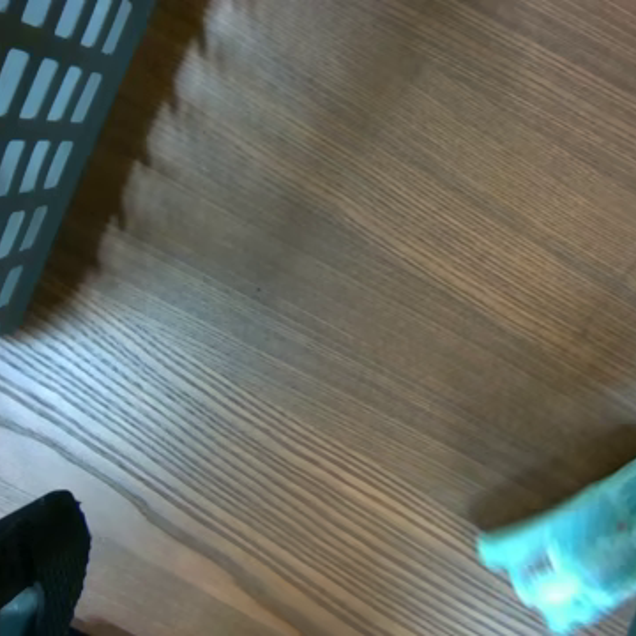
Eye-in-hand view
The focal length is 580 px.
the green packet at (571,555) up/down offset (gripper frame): 21.1 centimetres down.
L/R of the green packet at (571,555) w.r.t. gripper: Right.
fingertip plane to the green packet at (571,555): 17.9 centimetres.
